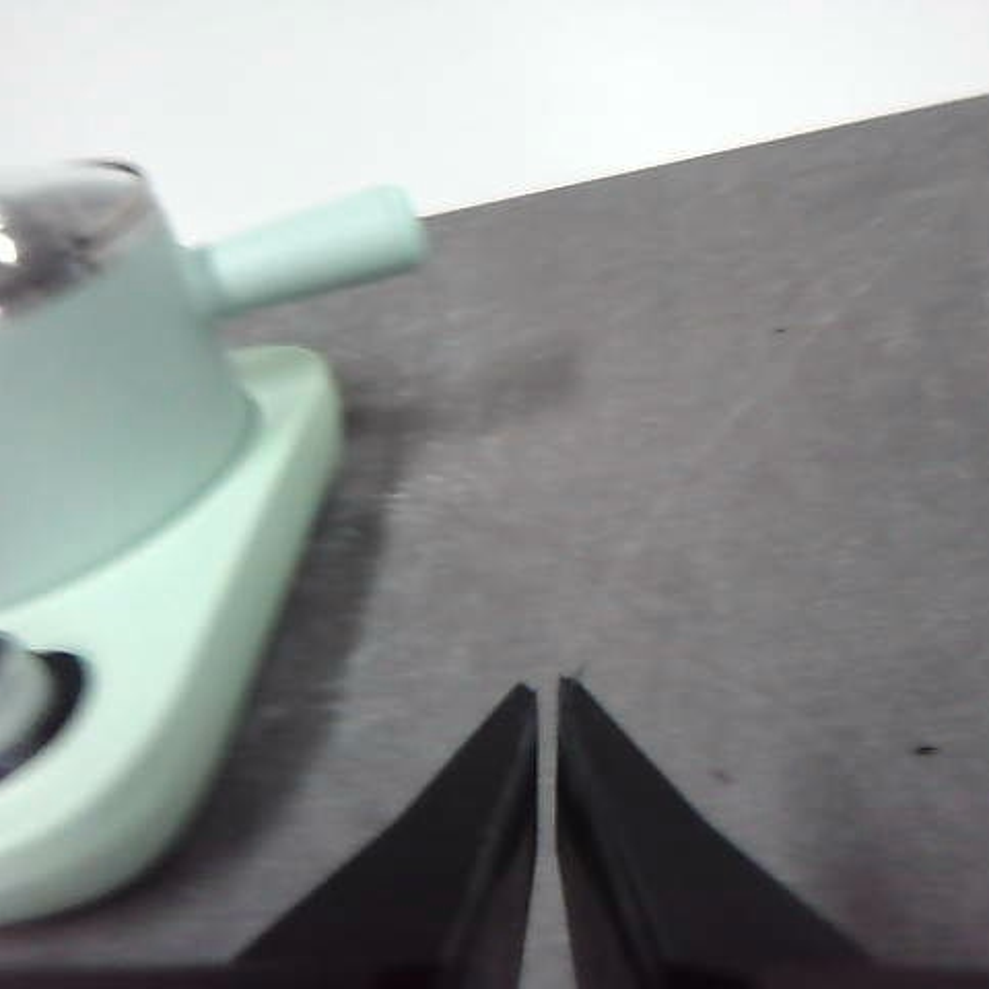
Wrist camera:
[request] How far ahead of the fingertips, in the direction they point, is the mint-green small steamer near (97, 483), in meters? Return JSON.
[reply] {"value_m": 0.167}
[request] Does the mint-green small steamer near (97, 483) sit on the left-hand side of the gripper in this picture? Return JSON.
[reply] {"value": true}
